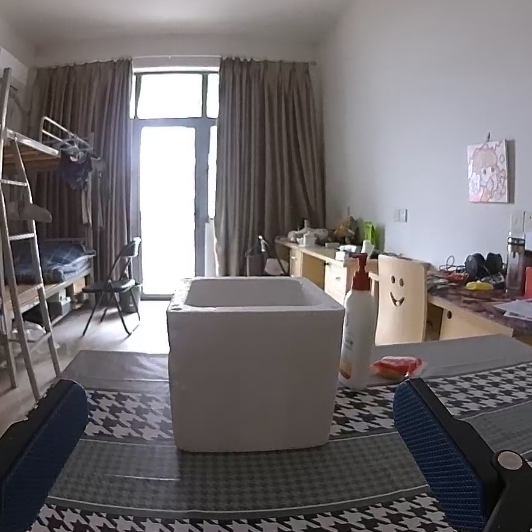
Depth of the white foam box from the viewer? ~34.4 cm
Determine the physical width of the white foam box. ~16.6 cm
